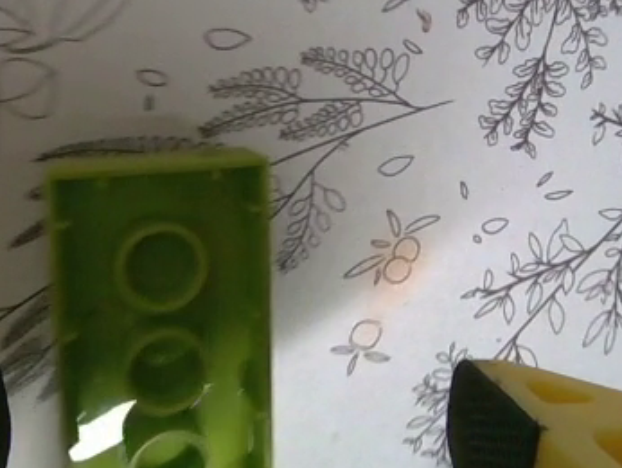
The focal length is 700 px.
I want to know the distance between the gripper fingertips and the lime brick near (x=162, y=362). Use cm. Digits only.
1.5

